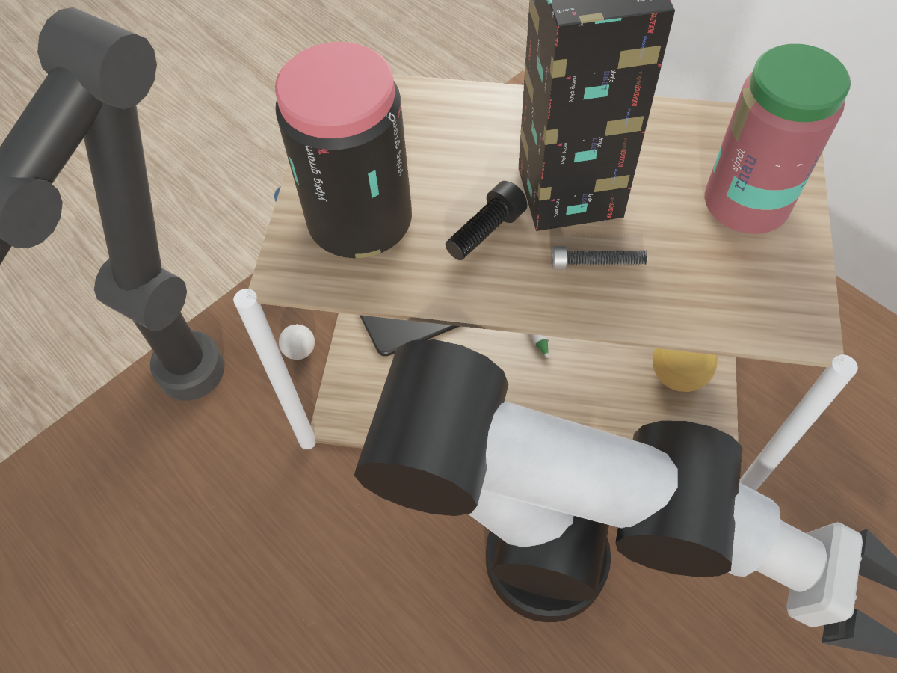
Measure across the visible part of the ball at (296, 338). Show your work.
True span ≈ 3.8 cm
Edge pixels: (296, 324), (296, 359)
Span in pixels = 359 − 324 = 35 px
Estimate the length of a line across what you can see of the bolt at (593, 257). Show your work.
True span ≈ 7.4 cm
Edge pixels: (552, 257), (647, 257)
Span in pixels = 647 − 552 = 95 px
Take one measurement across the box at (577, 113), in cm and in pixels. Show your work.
True span ≈ 9.5 cm
Edge pixels: (522, 110), (647, 118)
Span in pixels = √((647 − 522)² + (118 − 110)²) = 125 px
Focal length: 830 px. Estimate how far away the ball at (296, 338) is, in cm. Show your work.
Depth = focal length × true span / span in pixels = 830 × 3.8 / 35 = 90.1 cm
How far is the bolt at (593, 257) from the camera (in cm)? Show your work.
Depth = focal length × true span / span in pixels = 830 × 7.4 / 95 = 64.7 cm
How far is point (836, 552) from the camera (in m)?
0.67
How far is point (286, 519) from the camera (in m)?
0.85
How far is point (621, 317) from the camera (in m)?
0.63
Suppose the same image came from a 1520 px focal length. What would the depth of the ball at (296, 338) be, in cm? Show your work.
Depth = focal length × true span / span in pixels = 1520 × 3.8 / 35 = 165.0 cm
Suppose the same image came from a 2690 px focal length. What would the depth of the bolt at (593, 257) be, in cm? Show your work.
Depth = focal length × true span / span in pixels = 2690 × 7.4 / 95 = 209.5 cm
